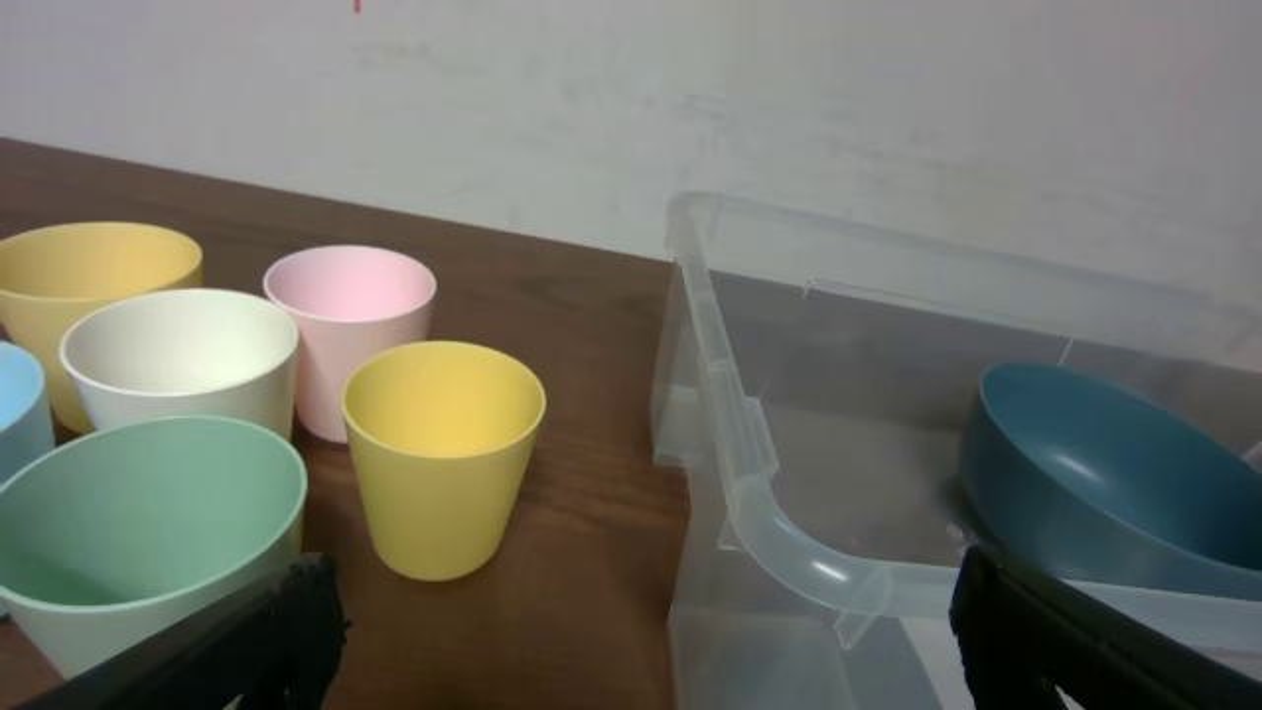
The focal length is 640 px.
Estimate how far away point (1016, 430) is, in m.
0.411
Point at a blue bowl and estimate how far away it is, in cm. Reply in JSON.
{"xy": [1089, 450], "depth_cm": 40.9}
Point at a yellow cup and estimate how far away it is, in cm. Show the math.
Pixel: (444, 403)
Endpoints: (390, 564), (463, 343)
Size in pixels = sqrt((463 - 390)^2 + (564 - 343)^2) = 233 px
True size ≈ 9.9 cm
Distance from the camera = focal length * true size / size in pixels = 640 * 9.9 / 233 = 27.2 cm
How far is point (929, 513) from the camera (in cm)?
37.9
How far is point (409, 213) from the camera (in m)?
0.594
